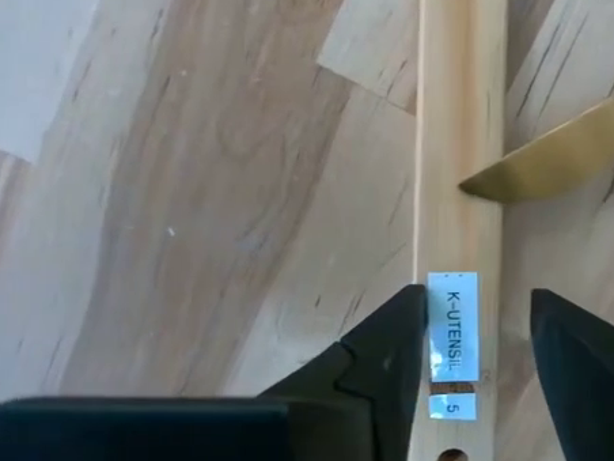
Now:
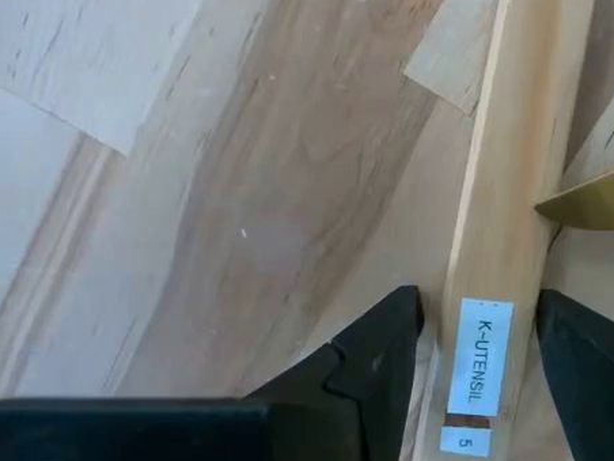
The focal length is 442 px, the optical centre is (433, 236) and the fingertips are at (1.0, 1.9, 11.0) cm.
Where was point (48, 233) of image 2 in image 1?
out of view
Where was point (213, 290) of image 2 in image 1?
[147, 290]
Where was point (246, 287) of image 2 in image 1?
[180, 285]
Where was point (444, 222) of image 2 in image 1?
[374, 201]
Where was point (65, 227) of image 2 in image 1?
out of view
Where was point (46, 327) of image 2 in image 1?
out of view
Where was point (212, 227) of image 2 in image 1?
[137, 228]
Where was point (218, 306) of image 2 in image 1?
[153, 306]
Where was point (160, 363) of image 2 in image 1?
[100, 365]
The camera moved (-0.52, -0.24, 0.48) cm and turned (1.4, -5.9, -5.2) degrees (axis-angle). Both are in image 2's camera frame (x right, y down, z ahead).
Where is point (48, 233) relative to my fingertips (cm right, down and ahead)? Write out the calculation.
Match in image 1: out of view, so can't triangulate
Depth ≈ 9.0 cm
Right of the camera ≈ -8.0 cm
Down from the camera ≈ -0.1 cm
From the fingertips = (right, down, depth) - fingertips = (-8.0, -0.1, 9.0) - (1.0, 1.9, 11.0) = (-9.0, -2.0, -2.0) cm
Between the fingers? no
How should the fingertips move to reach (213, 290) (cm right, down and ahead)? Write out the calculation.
Match in image 1: (147, 290)
Lens distortion: small
With the camera's turn undone = (147, 290) rotated by (-1.4, 5.9, 5.2) degrees = (203, 275)
Shift in y = 275 - 290 = -15 px
Pixels from centre = 275 - 236 = 39 px
Depth = (focal length * move down - pixels from centre * move ahead) / shift = (442 * (-0.24) - 39 * 0.48) / (-15) = (-106.08 - 18.72) / (-15) = -124.8 / (-15) = 8.3 cm
Right of the camera = (x - centre x) * depth / focal length = (213 - 433) * 8.3 / 442 = -4.1 cm
Down from the camera = (y - centre y) * depth / focal length = (290 - 236) * 8.3 / 442 = 1.0 cm
From the fingertips = (right, down, depth) - fingertips = (-4.1, 1.0, 8.3) - (1.0, 1.9, 11.0) = (-5.1, -0.9, -2.7) cm
Between the fingers? no
